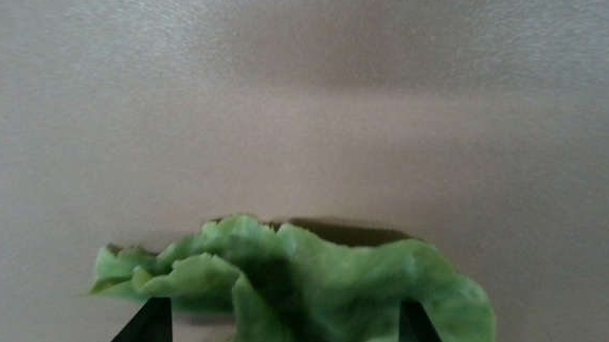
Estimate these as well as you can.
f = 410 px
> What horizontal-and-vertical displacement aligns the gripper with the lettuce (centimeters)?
Right: 1.1 centimetres / up: 1.7 centimetres.
